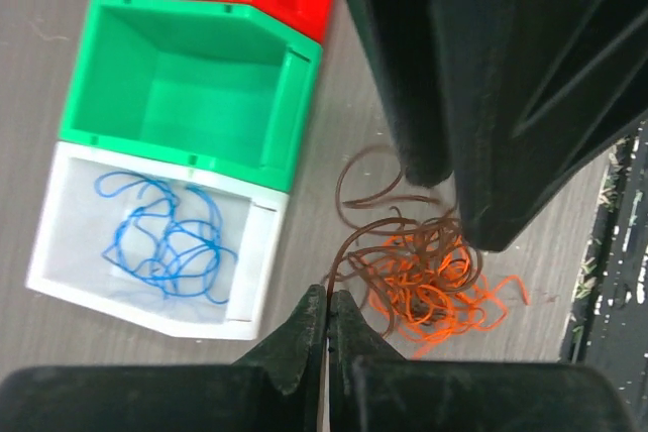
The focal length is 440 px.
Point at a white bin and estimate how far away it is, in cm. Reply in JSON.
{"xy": [73, 275], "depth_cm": 36.1}
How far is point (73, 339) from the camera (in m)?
0.42
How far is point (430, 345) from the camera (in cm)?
34.1
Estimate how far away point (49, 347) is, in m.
0.43
